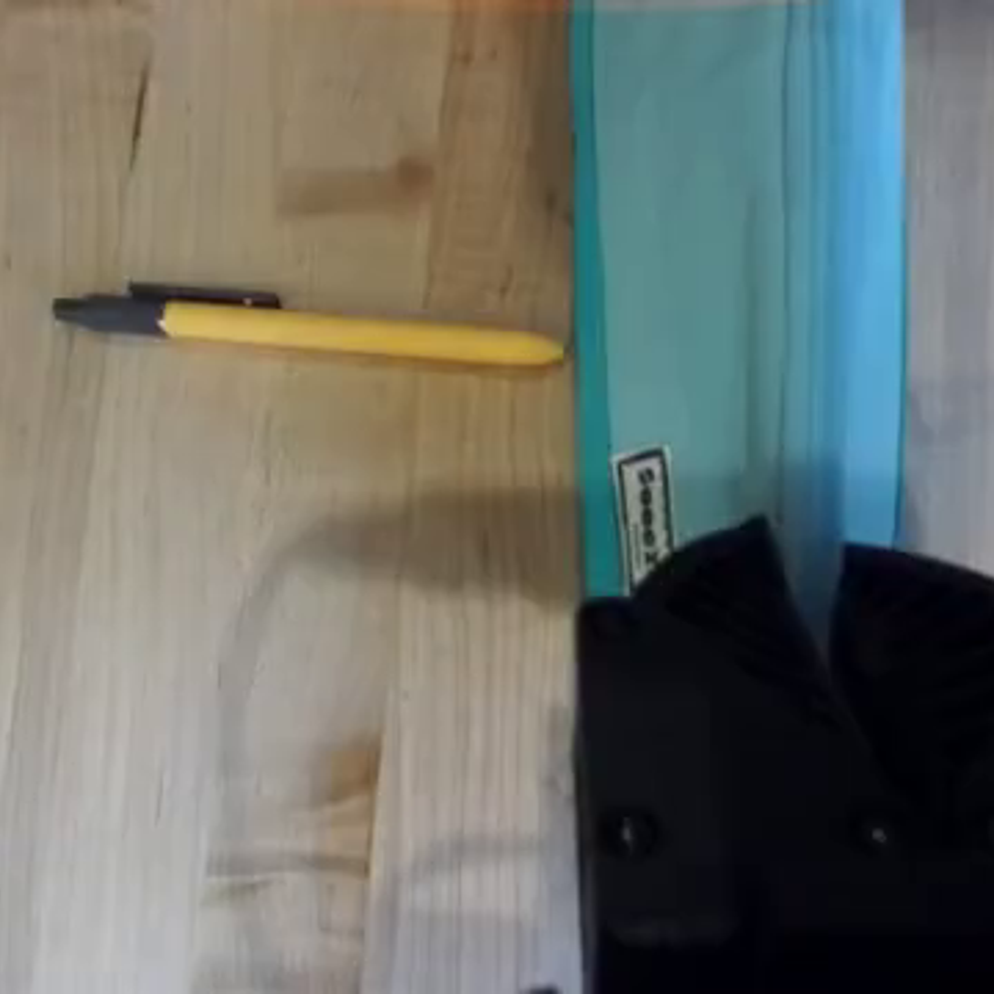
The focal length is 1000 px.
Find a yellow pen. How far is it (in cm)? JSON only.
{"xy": [161, 313], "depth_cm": 28.7}
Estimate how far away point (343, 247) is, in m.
0.295
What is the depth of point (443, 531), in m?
0.284
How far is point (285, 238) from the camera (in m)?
0.296
